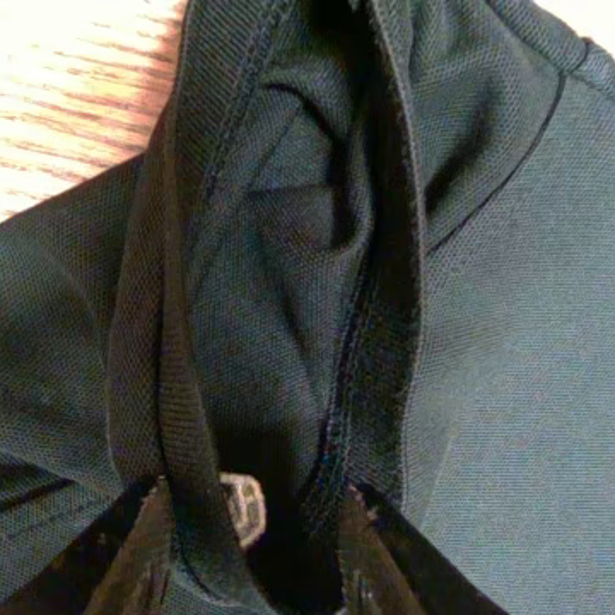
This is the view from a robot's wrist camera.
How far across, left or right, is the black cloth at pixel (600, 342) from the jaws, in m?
0.084m to the right

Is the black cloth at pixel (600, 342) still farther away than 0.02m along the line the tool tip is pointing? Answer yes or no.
yes

